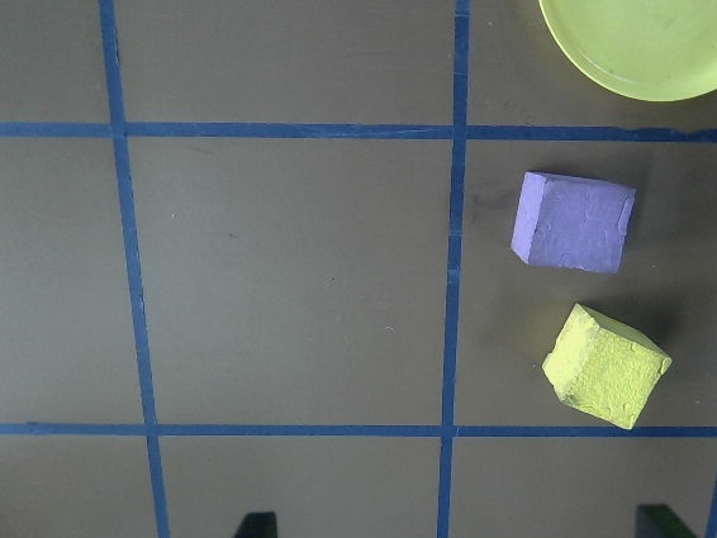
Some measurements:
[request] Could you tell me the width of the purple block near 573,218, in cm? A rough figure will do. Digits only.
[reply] 8
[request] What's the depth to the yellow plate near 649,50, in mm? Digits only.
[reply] 405
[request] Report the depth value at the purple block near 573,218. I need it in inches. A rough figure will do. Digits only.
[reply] 15
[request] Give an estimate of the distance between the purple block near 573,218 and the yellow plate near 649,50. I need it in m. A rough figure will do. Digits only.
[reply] 0.14
